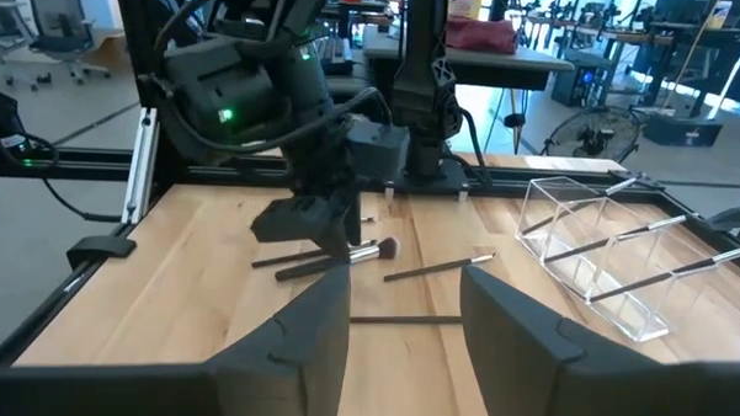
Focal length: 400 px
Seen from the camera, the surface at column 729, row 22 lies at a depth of 359.1 centimetres.
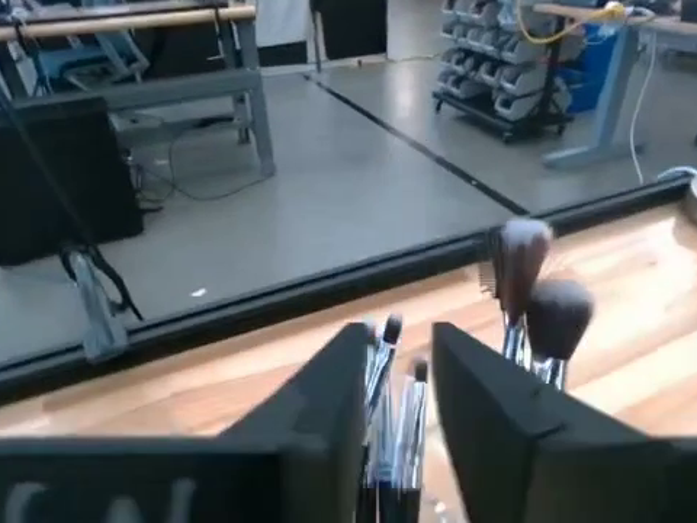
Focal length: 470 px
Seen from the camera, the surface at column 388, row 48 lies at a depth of 480.8 centimetres.
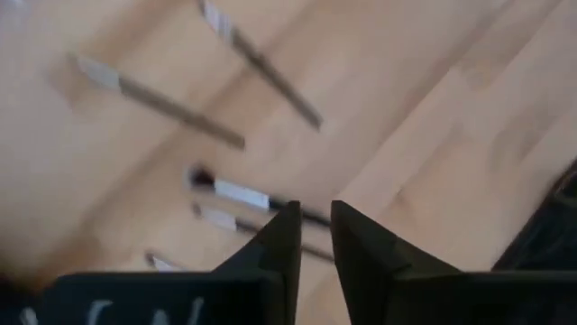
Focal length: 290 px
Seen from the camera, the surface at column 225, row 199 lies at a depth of 24.3 centimetres.
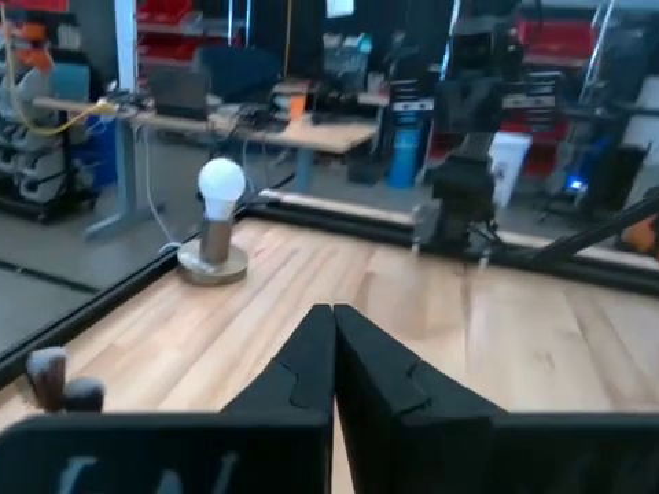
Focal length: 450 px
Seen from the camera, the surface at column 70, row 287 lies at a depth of 207.4 centimetres.
